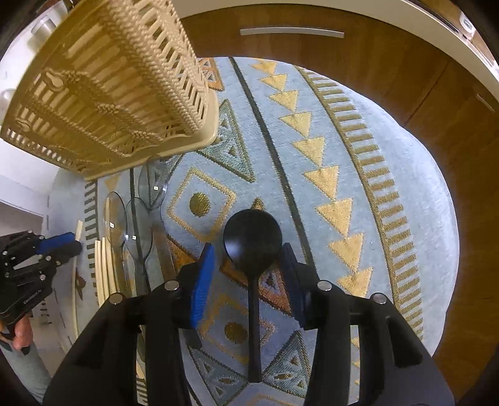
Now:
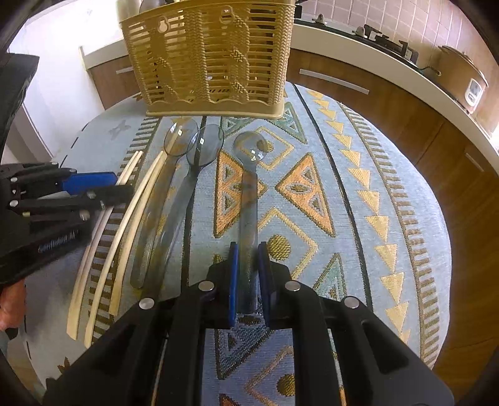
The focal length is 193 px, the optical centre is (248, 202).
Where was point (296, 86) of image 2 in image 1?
[236, 60]
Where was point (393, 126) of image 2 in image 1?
[383, 69]
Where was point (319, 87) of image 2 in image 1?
[274, 43]
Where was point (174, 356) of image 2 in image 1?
on the gripper
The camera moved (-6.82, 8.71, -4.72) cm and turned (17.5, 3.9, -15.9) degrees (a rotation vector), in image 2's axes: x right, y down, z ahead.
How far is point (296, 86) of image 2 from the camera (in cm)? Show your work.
In image 1: (236, 60)
Lens distortion: too large to triangulate
Depth ≈ 26.2 cm
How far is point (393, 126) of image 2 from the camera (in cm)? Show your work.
In image 1: (383, 69)
Lens distortion: too large to triangulate
Depth ≈ 31.4 cm
